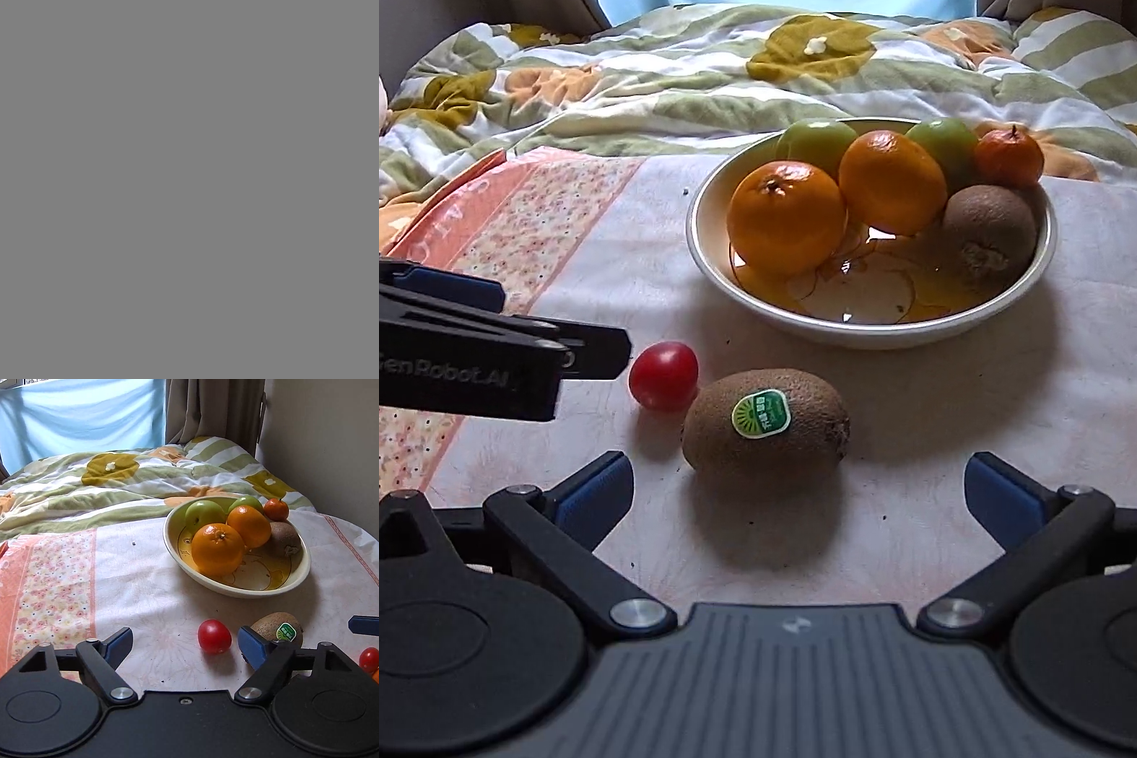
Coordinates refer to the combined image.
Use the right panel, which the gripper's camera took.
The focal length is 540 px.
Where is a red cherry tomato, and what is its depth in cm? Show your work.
Location: (663, 375)
Opposite edges: (650, 411), (680, 342)
Apparent size = sqrt((680 - 650)^2 + (411 - 342)^2) = 75 px
Real size ≈ 3.5 cm
Depth = focal length * real size / apparent size = 540 * 3.5 / 75 = 25.2 cm
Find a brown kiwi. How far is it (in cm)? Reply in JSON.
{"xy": [989, 225], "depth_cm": 24.4}
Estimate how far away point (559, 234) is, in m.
0.351
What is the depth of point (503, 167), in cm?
43.7
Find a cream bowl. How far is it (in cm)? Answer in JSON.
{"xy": [884, 295], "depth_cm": 27.2}
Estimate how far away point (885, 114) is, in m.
0.778
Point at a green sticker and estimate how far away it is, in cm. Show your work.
Location: (765, 420)
Opposite edges: (730, 421), (789, 407)
Apparent size = sqrt((789 - 730)^2 + (421 - 407)^2) = 61 px
Real size ≈ 2.2 cm
Depth = focal length * real size / apparent size = 540 * 2.2 / 61 = 19.5 cm
